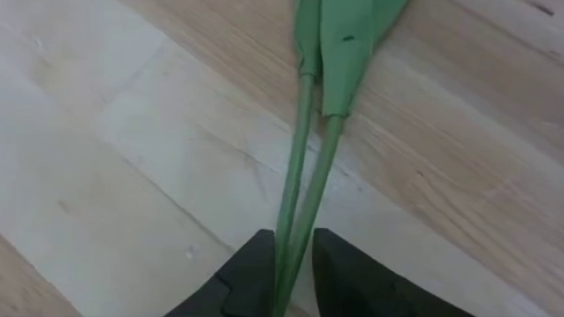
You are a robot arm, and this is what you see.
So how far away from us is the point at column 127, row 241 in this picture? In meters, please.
0.112 meters

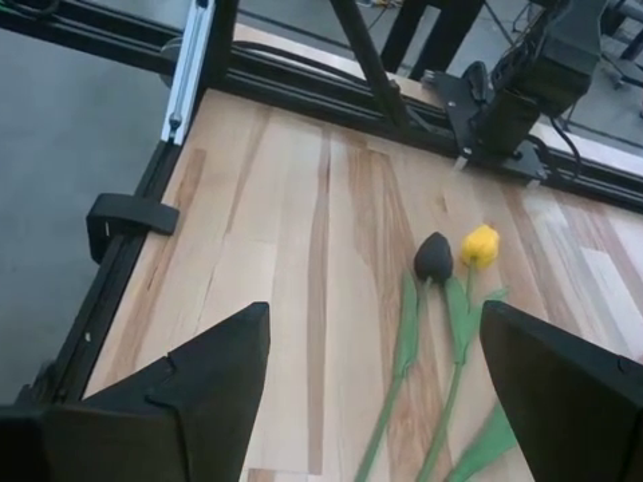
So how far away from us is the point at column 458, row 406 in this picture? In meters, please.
0.313 meters

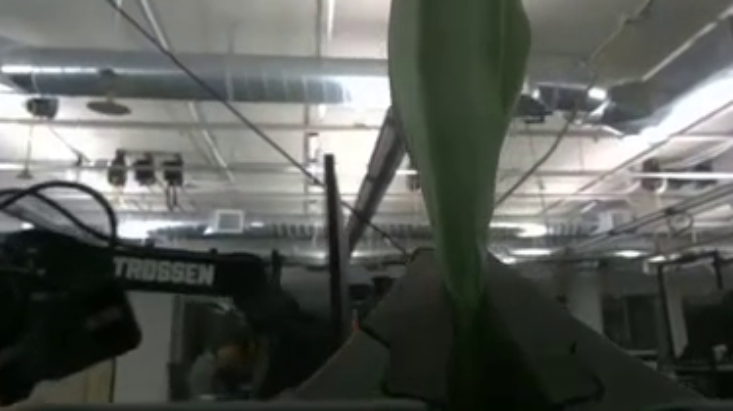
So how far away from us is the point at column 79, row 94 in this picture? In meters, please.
3.635 meters

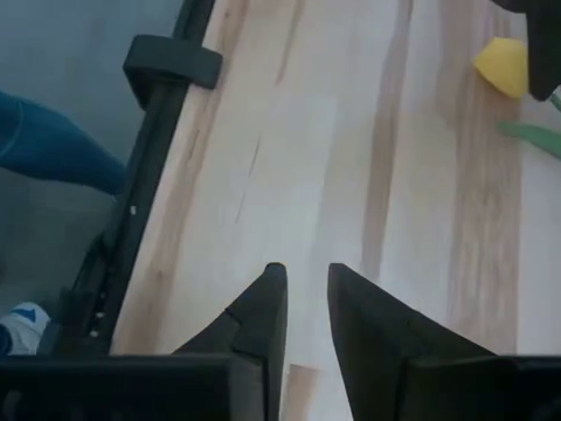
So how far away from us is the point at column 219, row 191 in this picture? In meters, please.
0.230 meters

